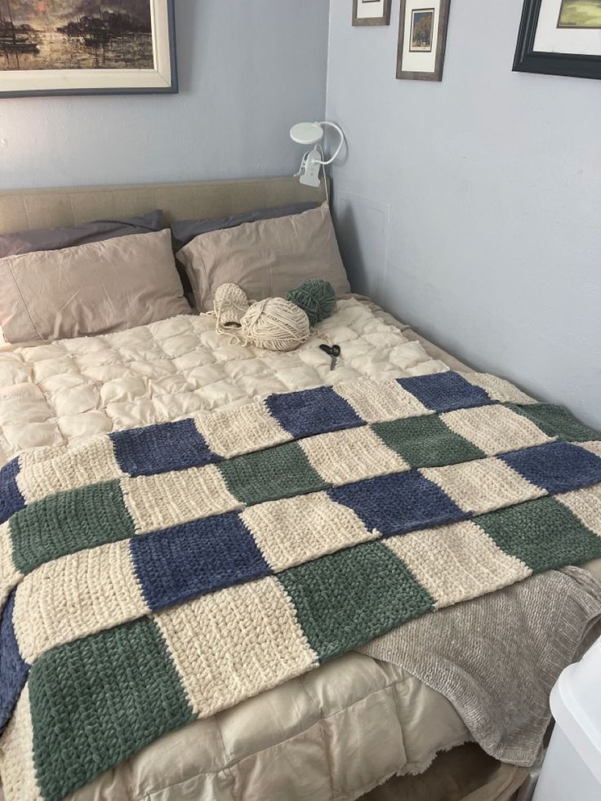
<question>How far do you reckon the green ball of yarn near (314, 299) is from the beige pillow near (265, 257), in feet? A rough figure will do. Leave out the unit.</question>
<answer>1</answer>
<question>Distance of the beige pillow near (265, 257) from the lens, in feet? A rough figure will do. Leave out the unit.</question>
<answer>12</answer>
<question>Does the navy blue knitted square near (195, 559) or the cream ball of yarn near (275, 325) sit farther from the camera?</question>
<answer>cream ball of yarn</answer>
